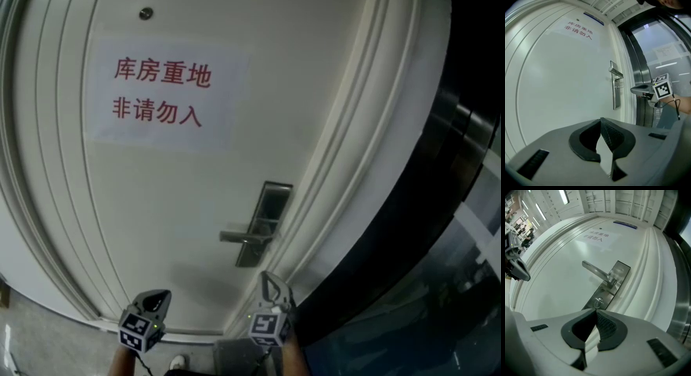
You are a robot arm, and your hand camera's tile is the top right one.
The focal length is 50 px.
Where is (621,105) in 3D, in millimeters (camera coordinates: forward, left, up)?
(362, -165, -92)

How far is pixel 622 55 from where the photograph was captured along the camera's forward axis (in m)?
0.412

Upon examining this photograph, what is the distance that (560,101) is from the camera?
0.165 metres

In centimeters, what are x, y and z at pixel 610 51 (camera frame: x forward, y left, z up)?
(37.1, -9.6, 33.3)

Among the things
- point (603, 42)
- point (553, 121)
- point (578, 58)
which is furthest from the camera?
point (603, 42)

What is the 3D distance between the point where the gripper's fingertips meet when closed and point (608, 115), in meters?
0.198

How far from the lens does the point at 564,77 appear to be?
0.177 meters

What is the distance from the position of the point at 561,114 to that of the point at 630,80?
49.1 cm

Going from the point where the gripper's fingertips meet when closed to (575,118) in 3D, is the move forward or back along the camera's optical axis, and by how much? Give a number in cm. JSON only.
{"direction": "forward", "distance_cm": 7.7}

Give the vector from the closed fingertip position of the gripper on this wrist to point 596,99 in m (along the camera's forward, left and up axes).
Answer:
(0.143, 0.017, 0.022)

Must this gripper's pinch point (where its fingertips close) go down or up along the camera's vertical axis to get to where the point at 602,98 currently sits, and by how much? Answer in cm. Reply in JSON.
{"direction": "up", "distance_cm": 2.3}

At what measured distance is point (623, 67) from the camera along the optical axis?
396 millimetres

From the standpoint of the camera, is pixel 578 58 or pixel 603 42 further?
pixel 603 42

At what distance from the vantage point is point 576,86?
0.202 meters

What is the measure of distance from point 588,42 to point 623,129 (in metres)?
0.409

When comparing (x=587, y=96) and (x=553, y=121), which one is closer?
(x=553, y=121)

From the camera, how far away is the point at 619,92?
355mm

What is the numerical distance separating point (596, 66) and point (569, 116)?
0.263 m

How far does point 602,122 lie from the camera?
93mm

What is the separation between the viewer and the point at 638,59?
596 mm

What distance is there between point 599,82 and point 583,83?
8.5 centimetres

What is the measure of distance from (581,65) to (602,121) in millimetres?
229

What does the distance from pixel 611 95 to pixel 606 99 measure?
48 mm

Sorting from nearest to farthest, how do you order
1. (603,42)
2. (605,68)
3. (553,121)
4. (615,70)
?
(553,121) < (615,70) < (605,68) < (603,42)

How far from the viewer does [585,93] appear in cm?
22.3

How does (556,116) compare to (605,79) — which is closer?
(556,116)

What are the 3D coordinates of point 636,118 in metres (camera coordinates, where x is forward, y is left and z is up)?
(0.506, -0.429, -0.291)
